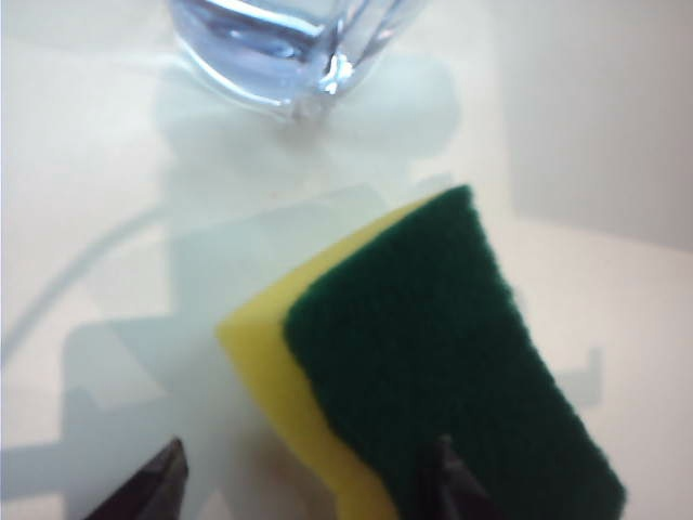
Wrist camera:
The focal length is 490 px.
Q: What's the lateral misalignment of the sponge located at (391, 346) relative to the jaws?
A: right 0.7 inches
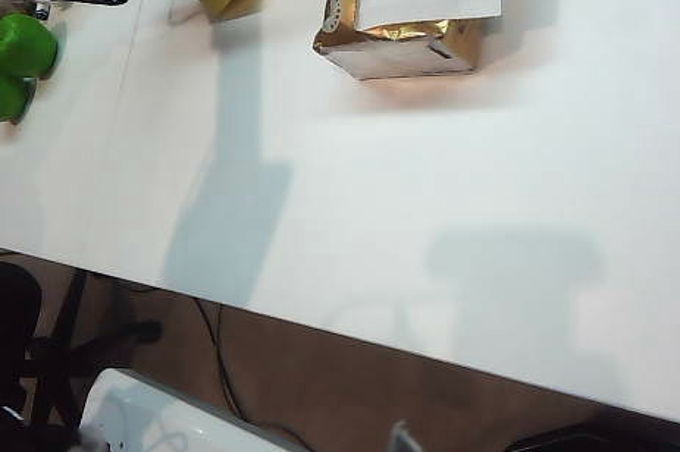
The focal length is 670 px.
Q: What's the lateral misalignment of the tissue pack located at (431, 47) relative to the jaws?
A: right 2.8 inches
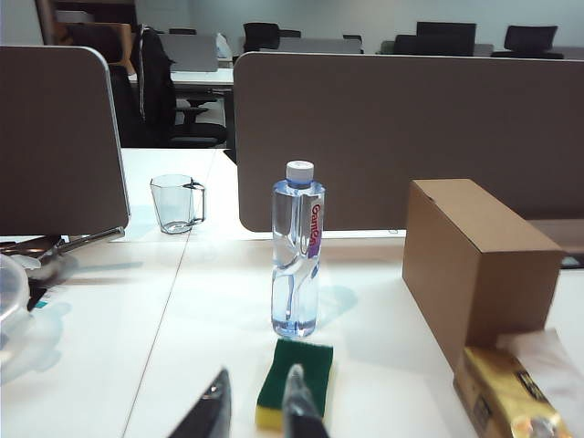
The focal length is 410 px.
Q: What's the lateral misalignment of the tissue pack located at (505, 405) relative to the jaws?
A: right 7.9 inches
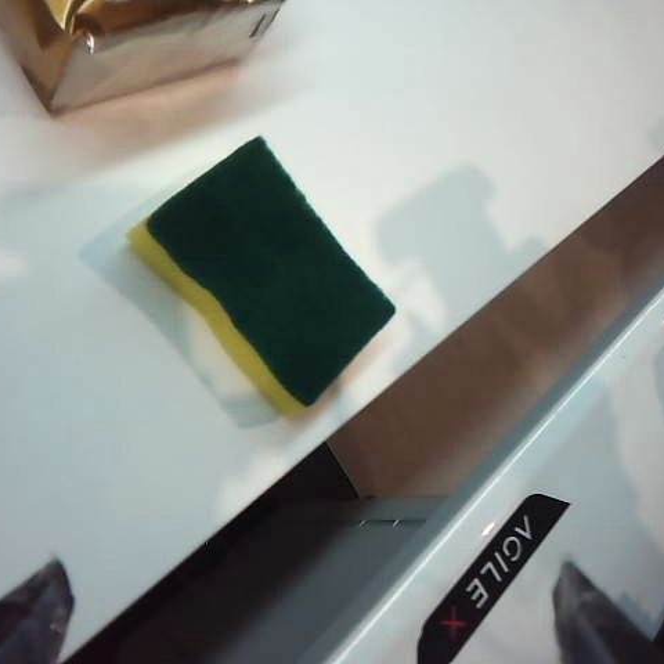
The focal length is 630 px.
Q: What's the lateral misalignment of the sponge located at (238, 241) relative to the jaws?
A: left 1.9 inches
